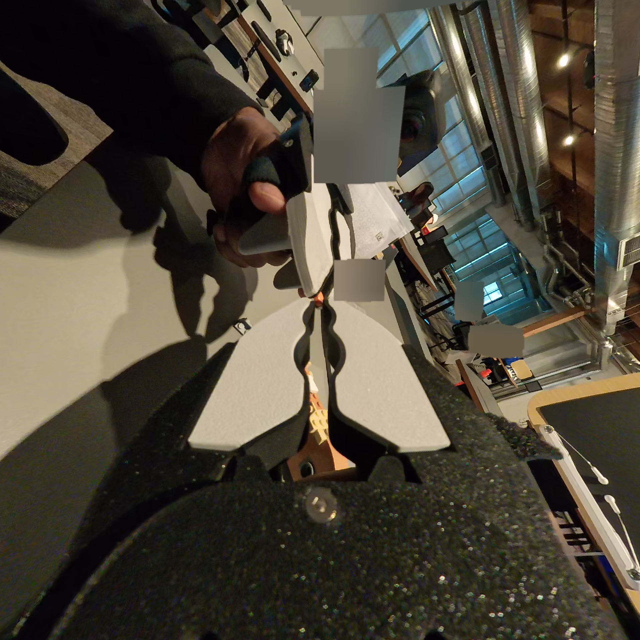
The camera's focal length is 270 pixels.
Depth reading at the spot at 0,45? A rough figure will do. About 8 in.
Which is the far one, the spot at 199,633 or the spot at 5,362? The spot at 5,362.
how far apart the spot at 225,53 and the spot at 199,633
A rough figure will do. About 95 in.
